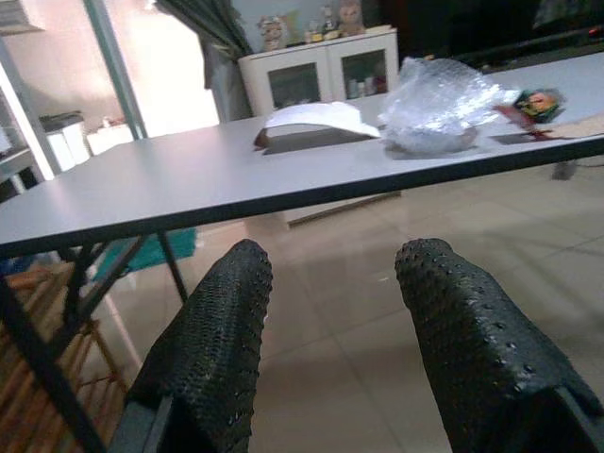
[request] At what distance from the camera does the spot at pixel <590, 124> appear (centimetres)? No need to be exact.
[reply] 47
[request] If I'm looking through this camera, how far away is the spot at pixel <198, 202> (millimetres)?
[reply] 479
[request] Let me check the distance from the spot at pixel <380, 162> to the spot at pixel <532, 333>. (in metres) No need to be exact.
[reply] 0.45
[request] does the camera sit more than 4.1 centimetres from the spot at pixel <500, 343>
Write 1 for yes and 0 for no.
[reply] 1
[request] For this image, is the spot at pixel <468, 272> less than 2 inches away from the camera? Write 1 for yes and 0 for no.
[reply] 0
